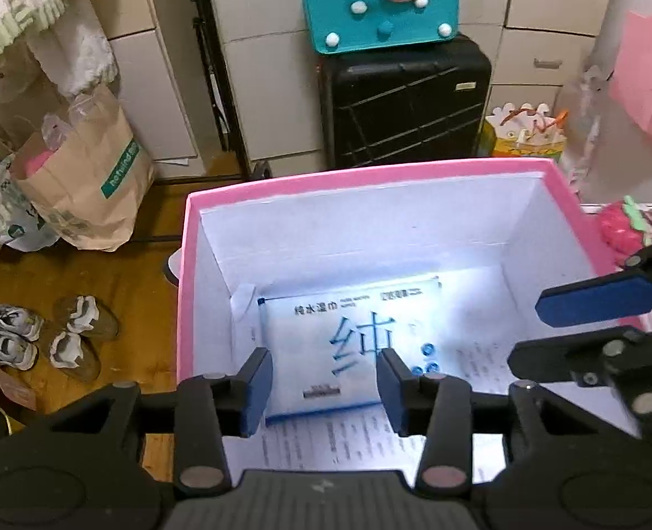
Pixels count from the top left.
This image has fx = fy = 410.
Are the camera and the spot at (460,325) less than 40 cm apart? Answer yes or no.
yes
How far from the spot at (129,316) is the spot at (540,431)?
approx. 112.3 cm
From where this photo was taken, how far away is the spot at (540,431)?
approx. 7.4 cm
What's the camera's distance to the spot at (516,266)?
approx. 26.9 cm
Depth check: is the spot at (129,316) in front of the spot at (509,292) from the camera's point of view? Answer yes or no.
no
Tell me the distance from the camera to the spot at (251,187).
approx. 20.6 cm
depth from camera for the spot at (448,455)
approx. 6.8 cm
